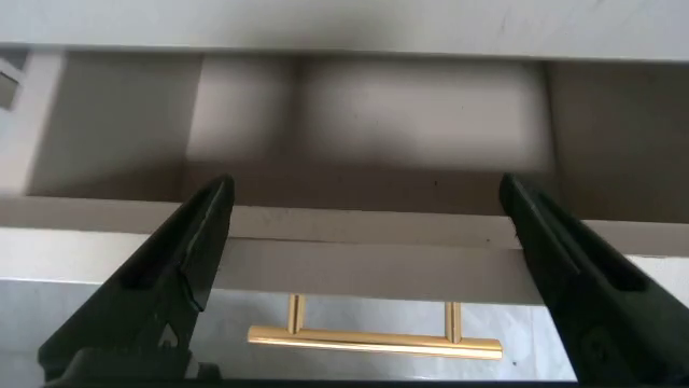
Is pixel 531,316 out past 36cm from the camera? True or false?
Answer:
True
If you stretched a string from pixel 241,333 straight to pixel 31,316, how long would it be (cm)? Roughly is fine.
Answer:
39cm
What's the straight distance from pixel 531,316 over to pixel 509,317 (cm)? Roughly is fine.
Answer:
4cm
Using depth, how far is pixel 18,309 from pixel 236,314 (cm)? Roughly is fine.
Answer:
40cm
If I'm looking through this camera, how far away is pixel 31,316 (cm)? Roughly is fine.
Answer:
64cm
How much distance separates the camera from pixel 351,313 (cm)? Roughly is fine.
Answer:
63cm
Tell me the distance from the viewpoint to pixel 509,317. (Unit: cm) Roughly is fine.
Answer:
62cm
